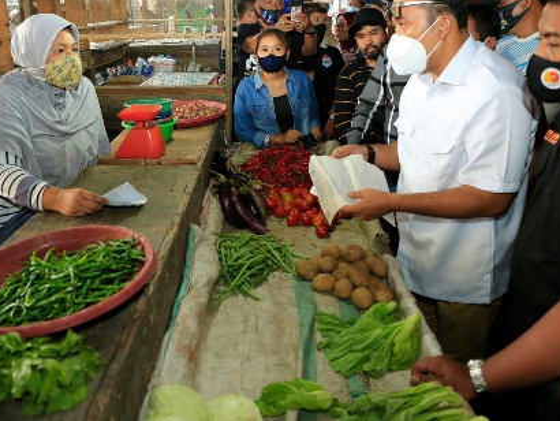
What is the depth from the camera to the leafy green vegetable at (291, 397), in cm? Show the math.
Opposite edges: (255, 403), (332, 395)
Actual span across the view ≈ 31.4 cm
Span in pixels = √((332 - 255)² + (403 - 395)²) = 77 px
Focal length ≈ 460 px
Distance = focal length · actual span / span in pixels = 460 · 31.4 / 77 = 187.6 cm
